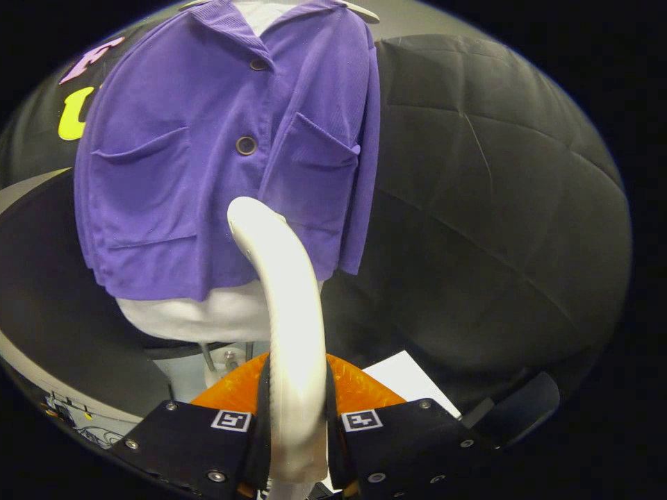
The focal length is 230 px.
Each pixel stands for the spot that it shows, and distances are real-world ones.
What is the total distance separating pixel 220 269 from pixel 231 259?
0.071 ft

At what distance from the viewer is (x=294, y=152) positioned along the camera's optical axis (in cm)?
21.7

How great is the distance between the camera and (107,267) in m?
0.185

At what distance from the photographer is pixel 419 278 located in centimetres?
64.0

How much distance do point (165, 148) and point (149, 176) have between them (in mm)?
39

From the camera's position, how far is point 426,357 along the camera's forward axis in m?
0.596

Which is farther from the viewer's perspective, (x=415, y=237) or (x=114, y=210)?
(x=415, y=237)

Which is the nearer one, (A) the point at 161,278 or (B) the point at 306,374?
(B) the point at 306,374

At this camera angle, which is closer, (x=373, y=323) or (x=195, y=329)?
(x=195, y=329)

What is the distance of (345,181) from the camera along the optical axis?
25.9cm

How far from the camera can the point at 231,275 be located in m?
0.247

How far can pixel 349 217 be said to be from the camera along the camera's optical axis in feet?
1.011

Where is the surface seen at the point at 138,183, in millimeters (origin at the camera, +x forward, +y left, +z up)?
(169, 205, 88)

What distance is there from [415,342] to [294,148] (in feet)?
2.275

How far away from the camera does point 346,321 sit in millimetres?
919

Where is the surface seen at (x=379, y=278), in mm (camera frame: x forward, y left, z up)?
(778, -163, -113)

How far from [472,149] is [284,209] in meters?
0.538
